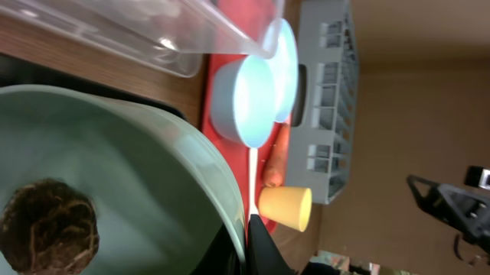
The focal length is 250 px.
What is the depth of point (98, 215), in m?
0.12
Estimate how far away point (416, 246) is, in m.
0.90
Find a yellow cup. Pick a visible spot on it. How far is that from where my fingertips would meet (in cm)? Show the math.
Where the fingertips would meet: at (242, 226), depth ≈ 9.5 cm
Yellow cup: at (285, 202), depth ≈ 42.5 cm
Ahead = object depth - fingertip depth = 42.5 - 9.5 = 33.0 cm
Right of the fingertips ≈ 6.9 cm
Down from the fingertips ≈ 7.5 cm
Distance = sqrt(ahead^2 + right^2 + down^2) = sqrt(33.0^2 + 6.9^2 + 7.5^2) = 34.5 cm
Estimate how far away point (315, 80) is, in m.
0.56
